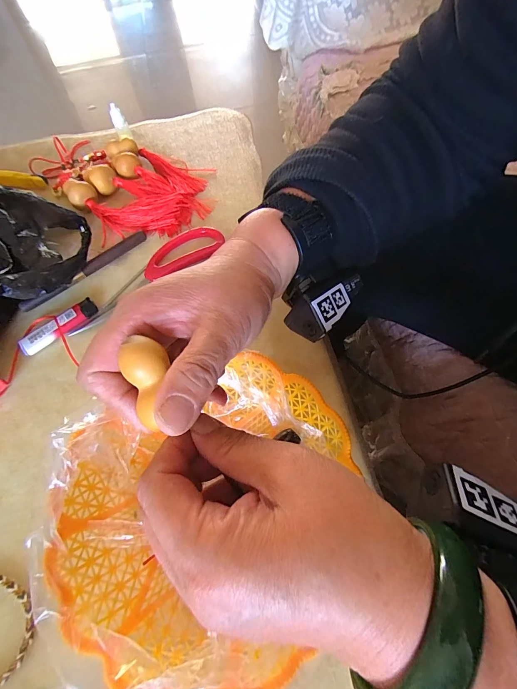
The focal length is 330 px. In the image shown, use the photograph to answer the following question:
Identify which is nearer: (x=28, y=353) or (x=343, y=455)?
(x=343, y=455)

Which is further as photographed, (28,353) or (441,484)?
(28,353)

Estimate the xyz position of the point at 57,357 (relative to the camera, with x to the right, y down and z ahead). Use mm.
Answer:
(-204, 13, 330)

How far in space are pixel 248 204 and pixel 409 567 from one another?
1.313ft

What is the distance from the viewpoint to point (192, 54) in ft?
5.864

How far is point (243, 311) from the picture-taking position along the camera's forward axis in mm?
173

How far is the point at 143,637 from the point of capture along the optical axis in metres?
0.203

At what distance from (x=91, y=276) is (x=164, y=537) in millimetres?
329

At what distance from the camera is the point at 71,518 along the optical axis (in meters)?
0.225

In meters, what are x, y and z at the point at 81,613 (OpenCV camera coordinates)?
(-0.107, 0.163, 0.197)

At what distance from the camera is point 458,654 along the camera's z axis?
10.3 centimetres

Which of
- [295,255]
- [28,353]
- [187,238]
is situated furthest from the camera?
[187,238]

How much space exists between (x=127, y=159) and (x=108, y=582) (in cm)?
45.0

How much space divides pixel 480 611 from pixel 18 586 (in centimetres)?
29.9

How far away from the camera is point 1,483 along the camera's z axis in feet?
0.916

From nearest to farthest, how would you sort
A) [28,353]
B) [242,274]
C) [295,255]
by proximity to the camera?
[242,274], [295,255], [28,353]

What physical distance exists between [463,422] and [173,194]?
46.9cm

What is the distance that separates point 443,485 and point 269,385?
0.465 ft

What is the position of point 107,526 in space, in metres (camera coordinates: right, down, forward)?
(-0.111, 0.134, 0.240)

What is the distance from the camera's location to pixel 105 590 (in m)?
0.215

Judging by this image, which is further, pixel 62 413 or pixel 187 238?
pixel 187 238

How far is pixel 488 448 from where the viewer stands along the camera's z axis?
38.9cm

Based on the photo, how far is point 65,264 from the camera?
340mm
